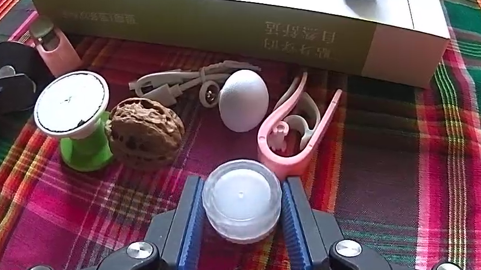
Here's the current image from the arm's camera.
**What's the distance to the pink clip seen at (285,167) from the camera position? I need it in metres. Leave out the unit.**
0.119

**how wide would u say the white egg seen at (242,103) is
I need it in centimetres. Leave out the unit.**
2.0

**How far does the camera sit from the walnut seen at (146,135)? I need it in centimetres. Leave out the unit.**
12.1

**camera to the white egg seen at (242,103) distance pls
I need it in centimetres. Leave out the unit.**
13.4

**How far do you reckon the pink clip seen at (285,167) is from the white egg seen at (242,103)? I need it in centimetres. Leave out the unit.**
3.1

